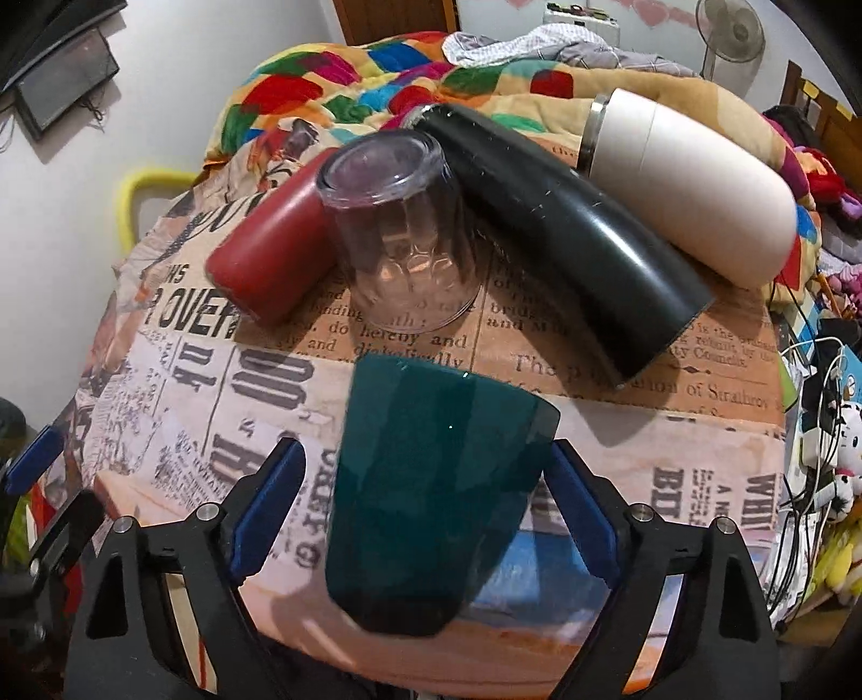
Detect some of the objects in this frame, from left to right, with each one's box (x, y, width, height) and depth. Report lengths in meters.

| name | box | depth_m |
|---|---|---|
| red cup | [205, 148, 132, 178] | 0.152 |
| clear glass cup | [317, 130, 161, 203] | 0.126 |
| black bottle | [404, 104, 309, 283] | 0.101 |

